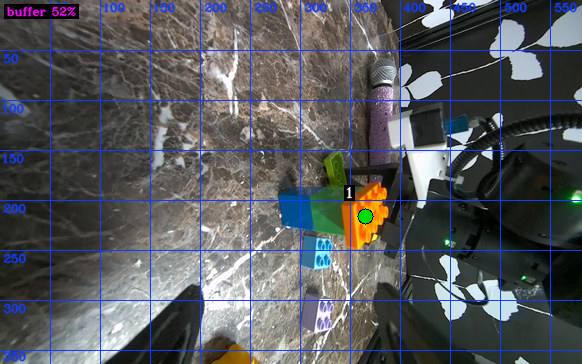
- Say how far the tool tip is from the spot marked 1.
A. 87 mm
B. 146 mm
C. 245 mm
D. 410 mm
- A. 87 mm
